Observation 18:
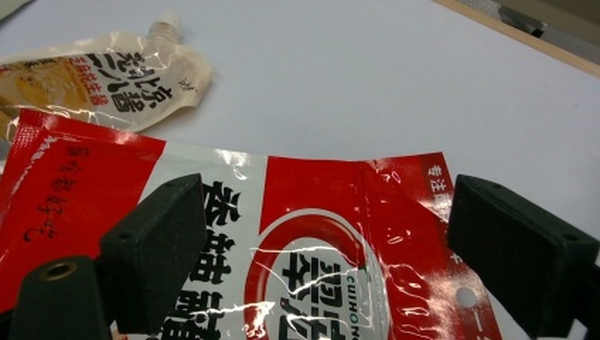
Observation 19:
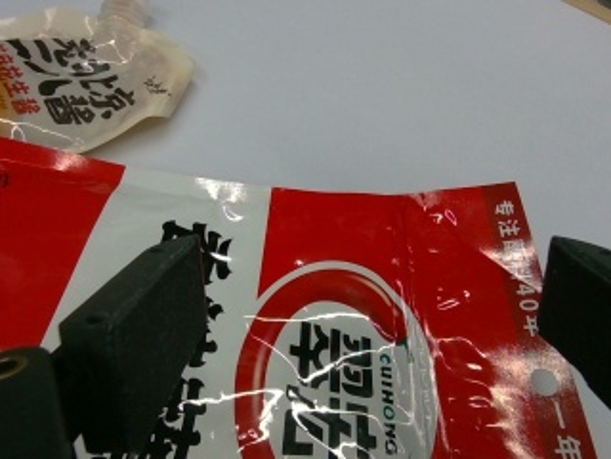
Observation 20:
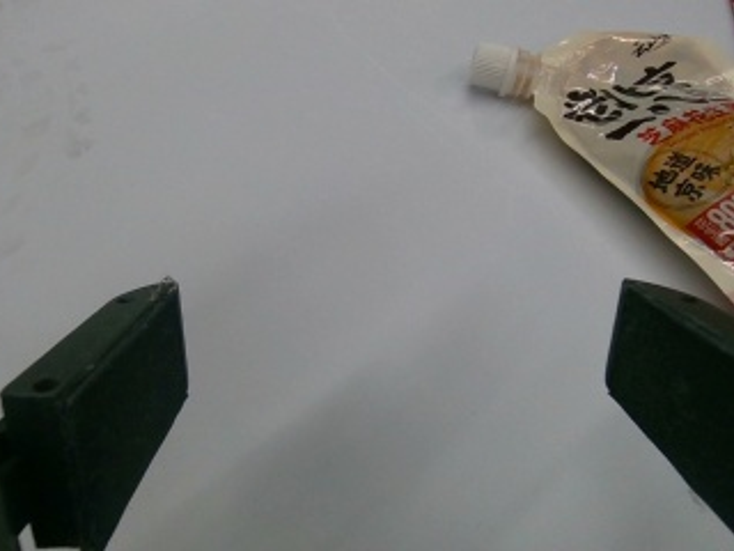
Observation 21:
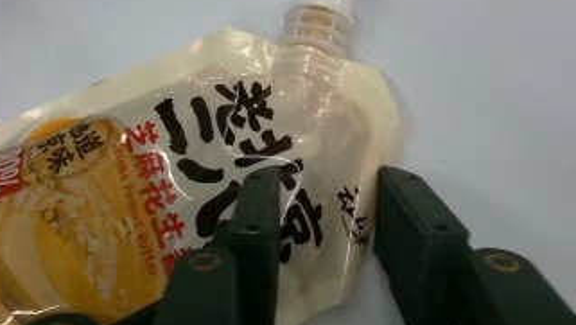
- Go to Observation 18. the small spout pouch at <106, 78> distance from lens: 18.5 cm.
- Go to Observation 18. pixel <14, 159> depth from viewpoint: 14.1 cm.
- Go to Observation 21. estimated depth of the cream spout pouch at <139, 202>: 10.4 cm.
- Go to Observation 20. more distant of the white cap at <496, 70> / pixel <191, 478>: The white cap at <496, 70>.
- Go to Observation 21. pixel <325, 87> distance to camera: 11.7 cm.
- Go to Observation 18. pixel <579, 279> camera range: 6.3 cm.
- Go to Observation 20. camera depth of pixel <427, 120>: 21.4 cm.
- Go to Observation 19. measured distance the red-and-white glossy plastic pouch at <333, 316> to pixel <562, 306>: 7.6 cm.
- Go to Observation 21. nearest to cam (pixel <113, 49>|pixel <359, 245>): Pixel <359, 245>.
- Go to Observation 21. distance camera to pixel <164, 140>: 11.2 cm.
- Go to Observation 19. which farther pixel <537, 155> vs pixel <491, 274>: Pixel <537, 155>.
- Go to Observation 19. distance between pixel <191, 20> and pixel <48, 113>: 10.5 cm.
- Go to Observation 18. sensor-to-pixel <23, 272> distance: 10.2 cm.
